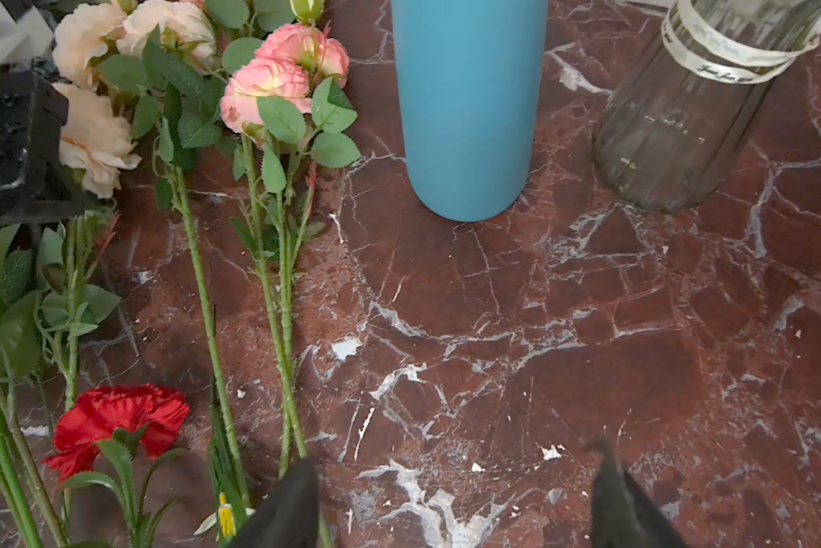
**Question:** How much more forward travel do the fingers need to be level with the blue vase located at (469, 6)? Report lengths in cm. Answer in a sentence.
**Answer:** The axial distance from the jaws to the blue vase located at (469, 6) is 15.3 centimeters.

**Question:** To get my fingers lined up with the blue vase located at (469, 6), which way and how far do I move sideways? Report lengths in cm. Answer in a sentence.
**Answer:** The lateral shift required before the jaws line up with the blue vase located at (469, 6) is 0.6 centimeters to the right.

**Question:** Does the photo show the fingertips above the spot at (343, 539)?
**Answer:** Yes.

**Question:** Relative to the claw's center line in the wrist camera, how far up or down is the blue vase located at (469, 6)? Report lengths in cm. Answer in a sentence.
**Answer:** In the gripper's frame, the blue vase located at (469, 6) sits relative to its pointing line, up or down, at 7.2 centimeters up.

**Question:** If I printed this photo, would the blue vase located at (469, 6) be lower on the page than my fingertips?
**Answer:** No.

